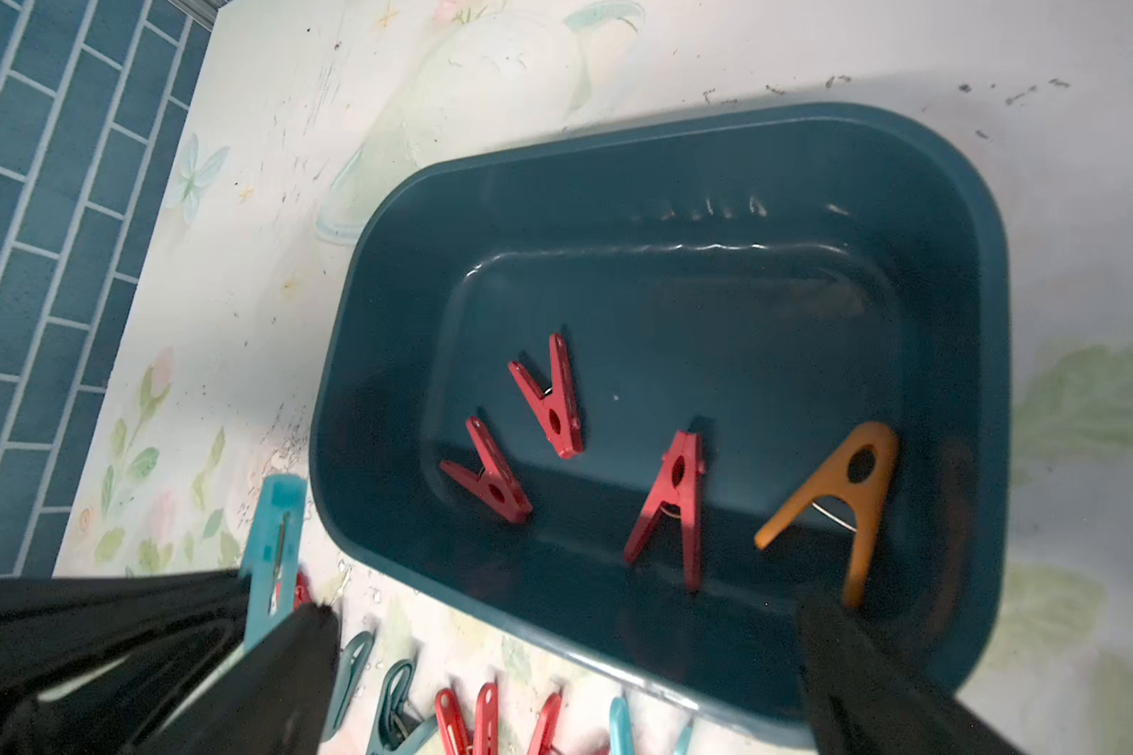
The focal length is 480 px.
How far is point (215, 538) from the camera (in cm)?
36.0
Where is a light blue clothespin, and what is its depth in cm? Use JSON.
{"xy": [273, 537], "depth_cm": 15.8}
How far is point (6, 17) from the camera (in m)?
0.472
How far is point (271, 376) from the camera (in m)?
0.370
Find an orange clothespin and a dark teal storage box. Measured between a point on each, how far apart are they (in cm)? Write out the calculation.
Orange clothespin: at (837, 481), depth ≈ 16.5 cm
Dark teal storage box: at (761, 262), depth ≈ 20.6 cm
Offset across the image ≈ 7.7 cm
Depth offset = 20.6 - 16.5 = 4.1 cm
Straight-line distance = sqrt(offset across the image^2 + depth offset^2) = sqrt(7.7^2 + 4.1^2) = 8.7 cm
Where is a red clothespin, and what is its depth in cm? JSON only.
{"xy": [685, 466], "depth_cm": 19.2}
